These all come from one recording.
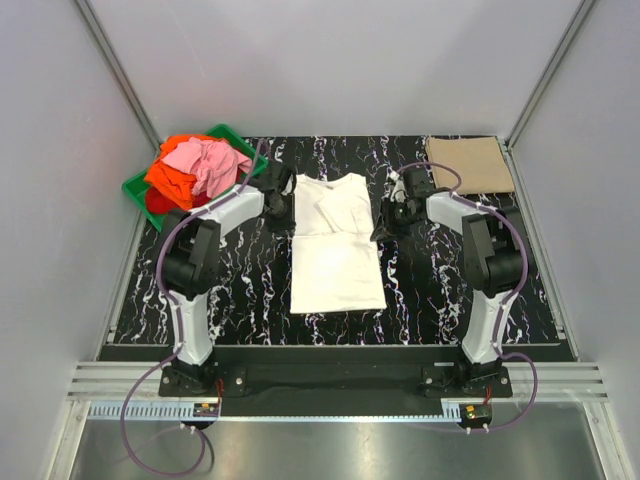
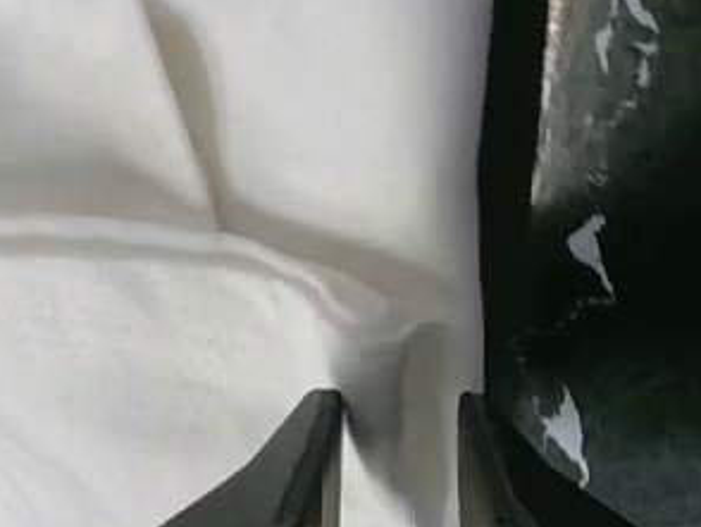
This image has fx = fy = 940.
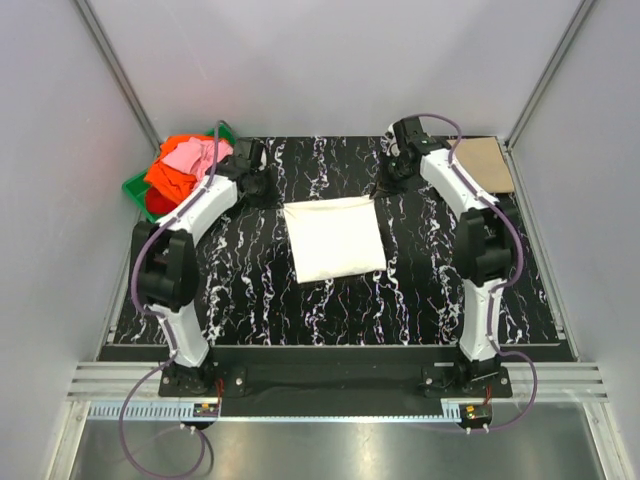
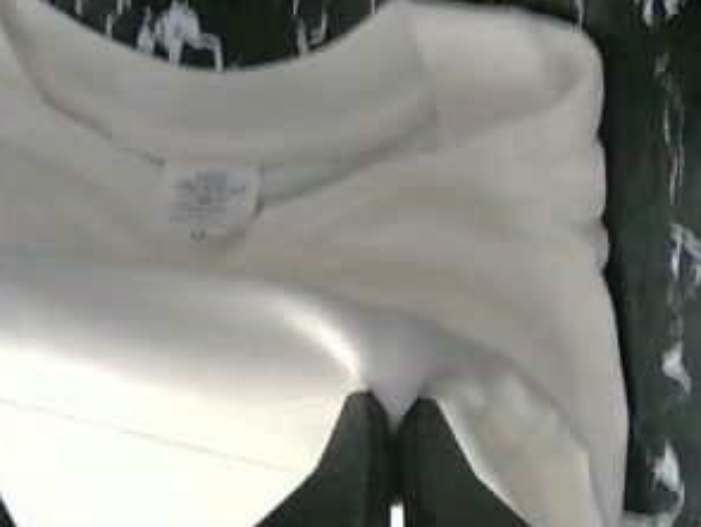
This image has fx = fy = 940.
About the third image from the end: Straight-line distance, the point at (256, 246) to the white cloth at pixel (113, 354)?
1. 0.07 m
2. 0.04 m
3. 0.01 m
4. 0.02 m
2.
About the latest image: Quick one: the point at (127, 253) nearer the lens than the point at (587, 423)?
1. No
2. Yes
1.
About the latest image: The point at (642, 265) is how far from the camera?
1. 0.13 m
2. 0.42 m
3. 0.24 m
3.
